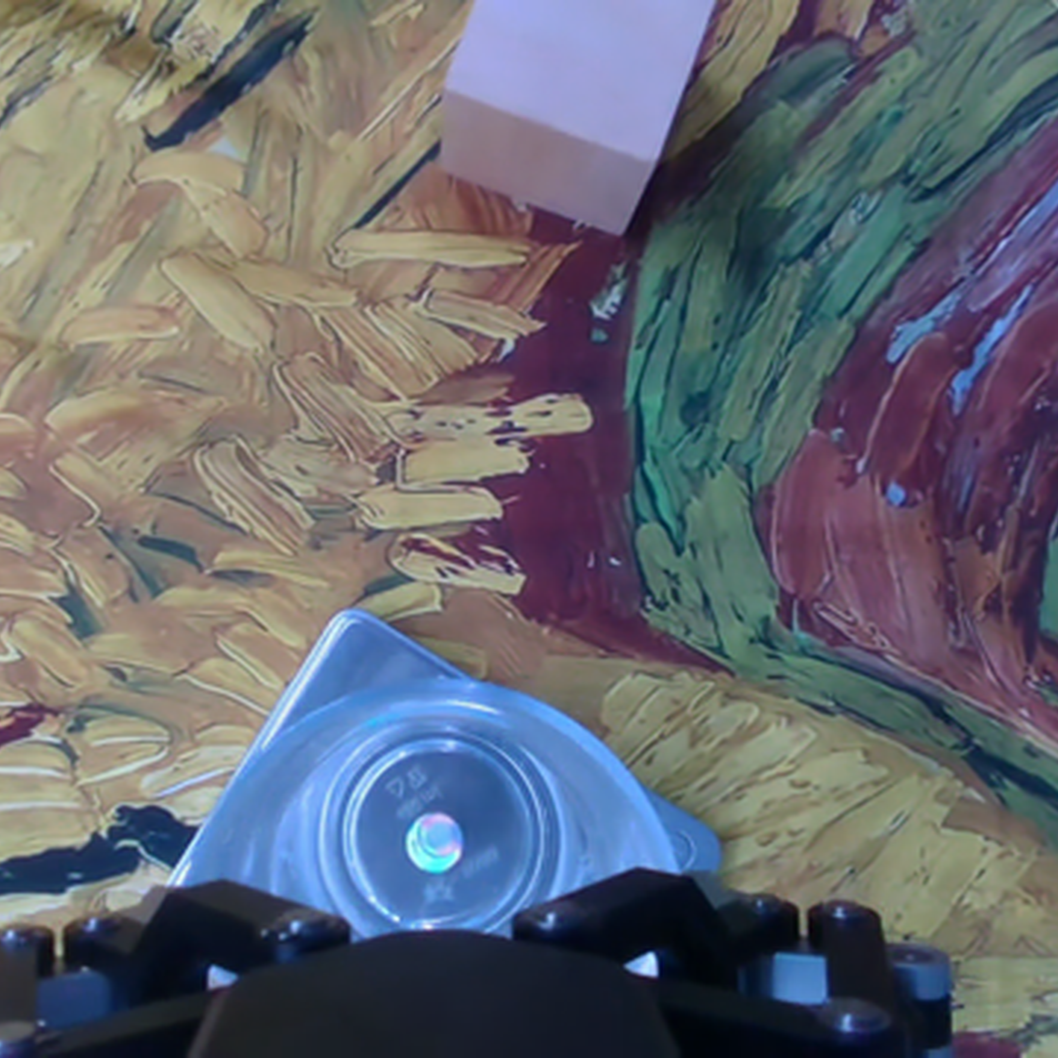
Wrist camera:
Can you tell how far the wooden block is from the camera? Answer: Depth: 338 mm.
